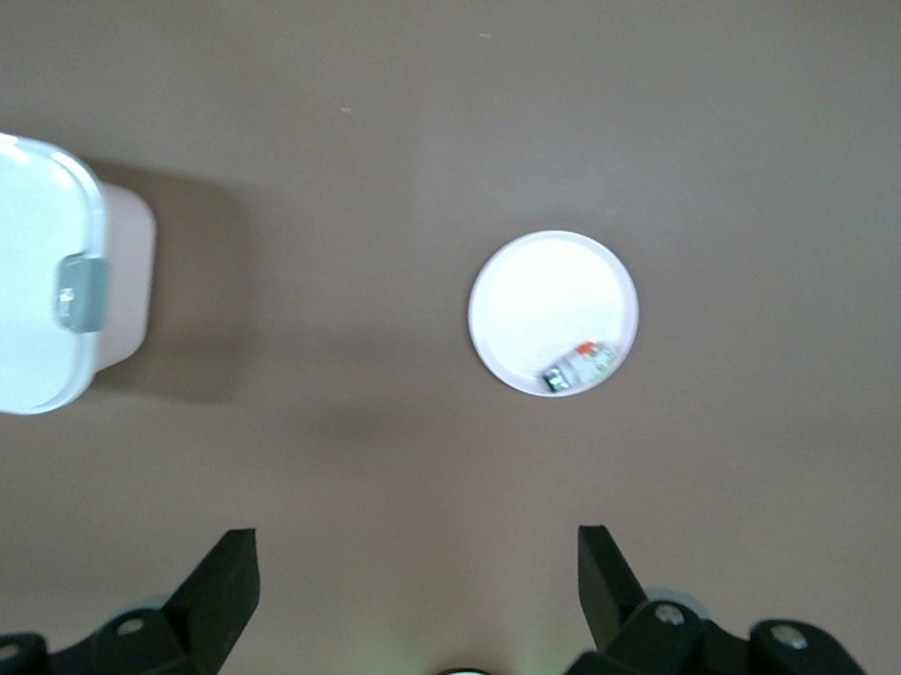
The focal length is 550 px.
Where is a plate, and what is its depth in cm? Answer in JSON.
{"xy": [552, 294], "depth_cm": 61.4}
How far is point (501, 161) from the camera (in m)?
0.597
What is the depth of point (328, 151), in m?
0.596
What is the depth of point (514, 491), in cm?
65.3
